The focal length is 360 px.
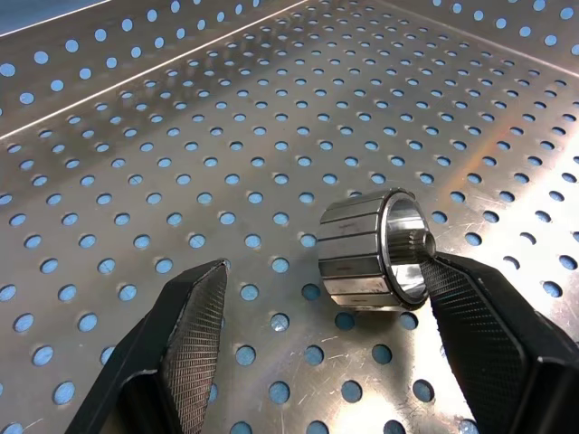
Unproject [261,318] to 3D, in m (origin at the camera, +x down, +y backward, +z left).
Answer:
(0.033, -0.119, 0.010)

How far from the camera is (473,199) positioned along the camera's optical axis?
15.3 centimetres

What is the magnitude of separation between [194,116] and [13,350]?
0.416 ft

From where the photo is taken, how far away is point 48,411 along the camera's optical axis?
4.02 inches

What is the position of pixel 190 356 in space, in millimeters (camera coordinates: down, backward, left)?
(29, -75, 21)

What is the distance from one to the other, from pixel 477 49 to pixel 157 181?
0.724 feet

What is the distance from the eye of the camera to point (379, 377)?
10.9cm

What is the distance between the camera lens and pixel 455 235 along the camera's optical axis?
0.14m

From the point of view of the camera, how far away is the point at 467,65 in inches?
8.71

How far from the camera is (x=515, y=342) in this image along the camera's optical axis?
0.06 meters

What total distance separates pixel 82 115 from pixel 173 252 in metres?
0.11

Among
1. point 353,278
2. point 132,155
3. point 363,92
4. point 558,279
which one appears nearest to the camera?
point 353,278

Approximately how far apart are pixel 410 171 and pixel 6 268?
16.9 centimetres

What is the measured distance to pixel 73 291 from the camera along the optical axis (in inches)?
4.96

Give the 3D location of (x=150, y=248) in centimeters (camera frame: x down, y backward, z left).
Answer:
(1.1, -13.6, 5.3)

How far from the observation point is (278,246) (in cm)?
13.6

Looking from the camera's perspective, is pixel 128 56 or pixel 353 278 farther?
pixel 128 56

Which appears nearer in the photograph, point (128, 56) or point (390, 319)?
point (390, 319)

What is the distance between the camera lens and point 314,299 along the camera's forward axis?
12.3cm

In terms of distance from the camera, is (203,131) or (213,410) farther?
(203,131)

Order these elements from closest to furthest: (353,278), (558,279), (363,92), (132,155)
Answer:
(353,278) < (558,279) < (132,155) < (363,92)

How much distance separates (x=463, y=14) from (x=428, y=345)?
23.5 centimetres

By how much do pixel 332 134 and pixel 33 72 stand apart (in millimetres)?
149
